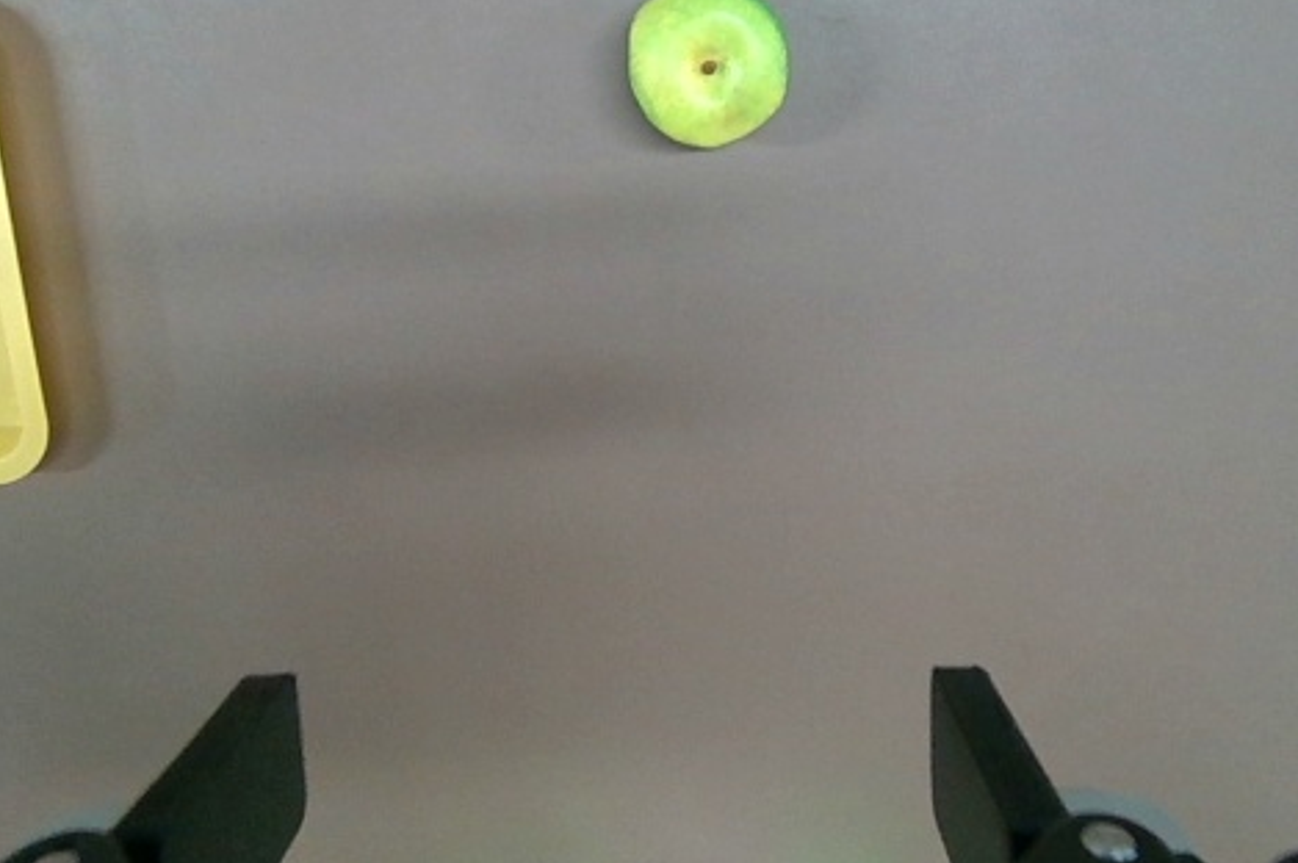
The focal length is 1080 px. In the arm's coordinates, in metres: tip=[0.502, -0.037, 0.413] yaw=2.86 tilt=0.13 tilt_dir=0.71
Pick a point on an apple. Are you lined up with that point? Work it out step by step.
Apple: at (709, 62)
Going straight down, the gripper lands at: (716, 236)
Offset right in the picture ≈ 0.000 m
Offset up in the picture ≈ 0.091 m
Picture right, in the arm's axes = (cos(yaw), sin(yaw)) = (cos(2.86), sin(2.86)) = (-0.961, 0.278)
Picture up, in the arm's axes = (-sin(yaw), cos(yaw)) = (-0.278, -0.961)
Move = offset right · picture right + offset up · picture up = 0.000 · (-0.961, 0.278) + 0.091 · (-0.278, -0.961) = (-0.025, -0.087) m
Target = tip + move = (0.502, -0.037) + (-0.025, -0.087) = (0.477, -0.124) m
Distance to move = √((-0.025)² + (-0.087)²) = 0.091 m
Lined up (within 0.02 m)? 0.091 ≥ 0.02, so no
